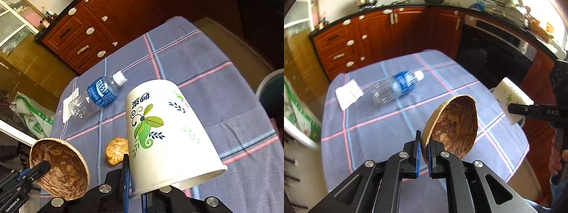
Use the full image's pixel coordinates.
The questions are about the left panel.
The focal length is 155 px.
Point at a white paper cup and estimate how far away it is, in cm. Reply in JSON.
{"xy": [166, 139], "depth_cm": 10.1}
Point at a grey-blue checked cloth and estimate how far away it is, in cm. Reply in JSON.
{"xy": [223, 99], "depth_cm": 21.8}
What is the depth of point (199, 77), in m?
0.266
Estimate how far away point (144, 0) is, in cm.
88.2
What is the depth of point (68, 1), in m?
1.113
